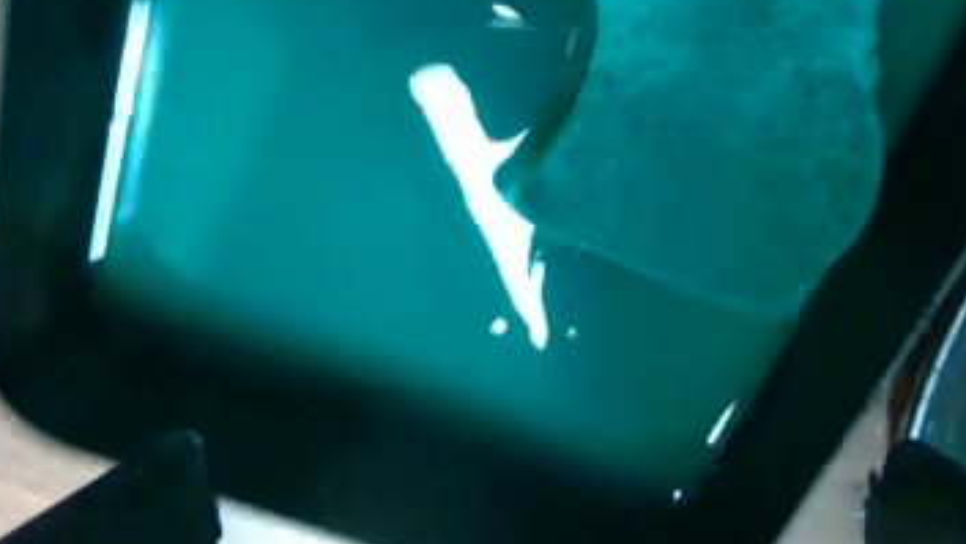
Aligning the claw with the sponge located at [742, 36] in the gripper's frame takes 38 millimeters to the right and 21 millimeters up.
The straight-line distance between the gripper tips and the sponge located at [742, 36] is 102 millimeters.
